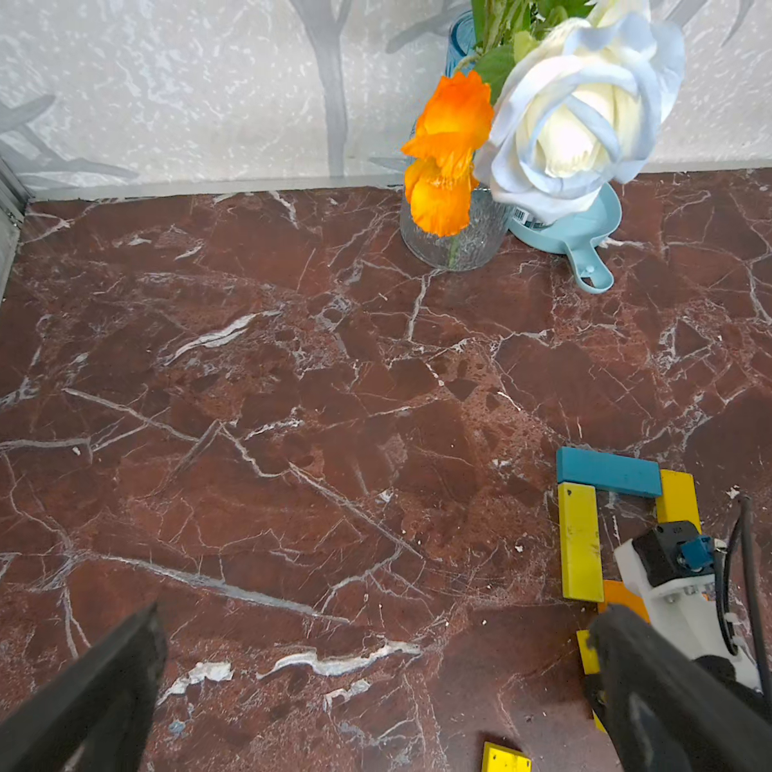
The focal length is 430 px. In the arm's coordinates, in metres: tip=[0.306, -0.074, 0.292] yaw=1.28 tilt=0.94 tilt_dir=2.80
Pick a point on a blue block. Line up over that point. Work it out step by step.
Blue block: at (610, 470)
Going straight down, the gripper lands at: (356, 621)
Offset right in the picture ≈ 0.229 m
Offset up in the picture ≈ 0.114 m
Picture right, in the arm's axes = (cos(yaw), sin(yaw)) = (cos(1.28), sin(1.28)) = (0.287, 0.958)
Picture up, in the arm's axes = (-sin(yaw), cos(yaw)) = (-0.958, 0.287)
Move = offset right × picture right + offset up × picture up = 0.229 × (0.287, 0.958) + 0.114 × (-0.958, 0.287) = (-0.043, 0.252) m
Target = tip + move = (0.306, -0.074) + (-0.043, 0.252) = (0.263, 0.178) m
Length of the move = √((-0.043)² + 0.252²) = 0.256 m
Lined up to begin with (within 0.02 m)? 0.256 ≥ 0.02, so no
